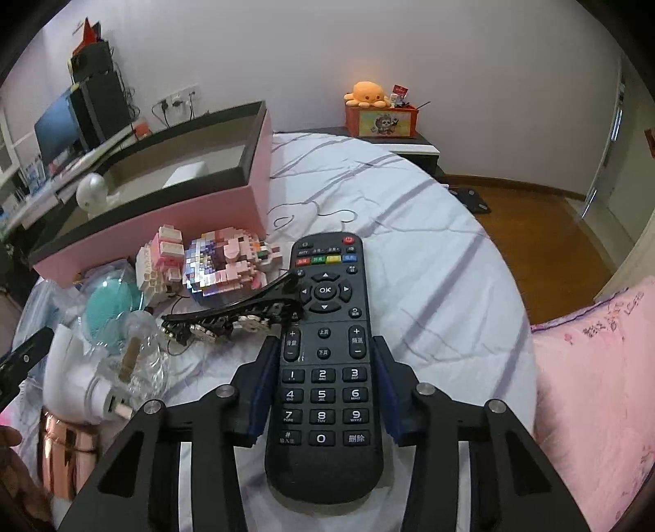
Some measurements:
**Which is farther out, the surface at 185,102 or the black jewelled hair clip at 246,315?**
The surface at 185,102, I'd say.

**Which is farther out, the surface at 363,364 or the surface at 221,360?**
The surface at 221,360, I'd say.

**Which is farther out, the surface at 437,77 or the surface at 516,176?**
The surface at 516,176, I'd say.

**Which is farther out, the surface at 268,271 or the surface at 449,404?**
The surface at 268,271, I'd say.

**The black jewelled hair clip at 246,315 from the surface at 516,176, distance?**
Just about 2.177 meters.

**Roughly how far is the surface at 437,77 from the surface at 449,404 in the actual scene?**
~1.553 meters

**Next, the distance between the surface at 363,364 and the surface at 221,360.**
Just about 0.075 meters.

